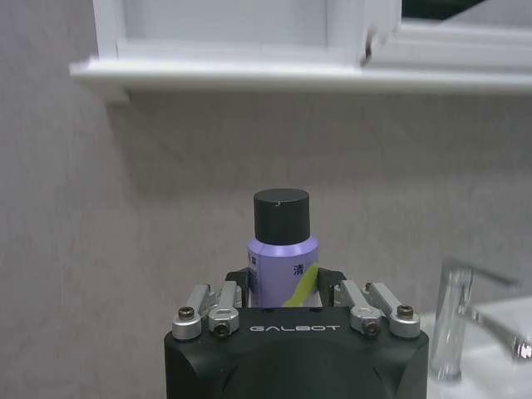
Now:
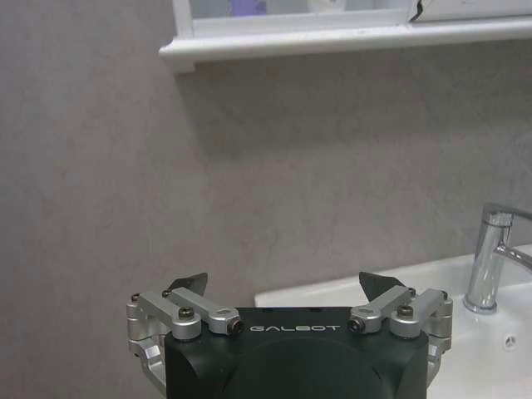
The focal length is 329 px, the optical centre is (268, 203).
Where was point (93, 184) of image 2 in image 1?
out of view
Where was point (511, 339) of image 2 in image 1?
out of view
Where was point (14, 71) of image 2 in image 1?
out of view
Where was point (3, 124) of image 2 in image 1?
out of view
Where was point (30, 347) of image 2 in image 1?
out of view
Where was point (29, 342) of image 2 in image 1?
out of view
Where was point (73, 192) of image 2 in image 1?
out of view
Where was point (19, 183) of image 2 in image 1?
out of view
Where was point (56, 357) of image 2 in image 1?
out of view
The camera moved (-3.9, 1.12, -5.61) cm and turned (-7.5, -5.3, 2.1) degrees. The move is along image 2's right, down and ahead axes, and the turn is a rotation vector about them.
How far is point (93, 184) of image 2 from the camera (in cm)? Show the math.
Same point in image 1: out of view, so can't triangulate
Depth ≈ 48.3 cm
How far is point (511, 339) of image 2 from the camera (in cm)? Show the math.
Same point in image 1: out of view, so can't triangulate
Depth ≈ 53.5 cm
